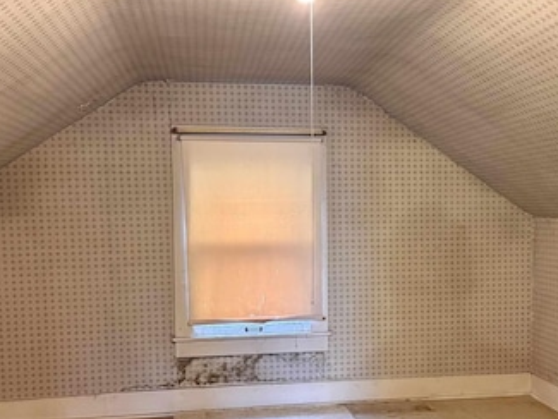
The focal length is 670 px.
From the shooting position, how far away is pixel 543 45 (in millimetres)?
2203

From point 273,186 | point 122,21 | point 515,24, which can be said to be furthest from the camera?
point 273,186

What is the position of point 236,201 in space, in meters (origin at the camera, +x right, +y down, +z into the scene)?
(-0.24, -0.04, 3.98)

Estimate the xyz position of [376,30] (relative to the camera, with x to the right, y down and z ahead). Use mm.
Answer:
(414, -745, 2807)

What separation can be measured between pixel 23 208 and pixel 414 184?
2.25 metres

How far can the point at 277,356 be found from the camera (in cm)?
402

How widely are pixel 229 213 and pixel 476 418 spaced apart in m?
1.85

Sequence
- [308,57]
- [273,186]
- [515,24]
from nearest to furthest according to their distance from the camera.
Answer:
1. [515,24]
2. [308,57]
3. [273,186]

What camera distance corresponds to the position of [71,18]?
2.46 meters

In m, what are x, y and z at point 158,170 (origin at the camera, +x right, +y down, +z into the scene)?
(-0.68, -0.21, 3.98)

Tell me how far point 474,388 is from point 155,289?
6.80ft

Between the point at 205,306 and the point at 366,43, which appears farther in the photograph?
the point at 205,306

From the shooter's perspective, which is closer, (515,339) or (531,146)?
(531,146)

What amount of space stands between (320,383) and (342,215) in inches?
41.2

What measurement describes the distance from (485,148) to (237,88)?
1.48 meters

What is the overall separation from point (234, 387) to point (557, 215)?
2.18 meters

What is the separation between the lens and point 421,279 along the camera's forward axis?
4079mm

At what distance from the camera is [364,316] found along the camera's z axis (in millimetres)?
4054

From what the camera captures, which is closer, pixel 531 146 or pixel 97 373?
pixel 531 146

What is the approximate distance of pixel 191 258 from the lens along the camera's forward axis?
3957 mm

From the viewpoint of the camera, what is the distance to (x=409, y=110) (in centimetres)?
376

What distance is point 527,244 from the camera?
4.12 metres

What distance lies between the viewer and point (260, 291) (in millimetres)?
3970
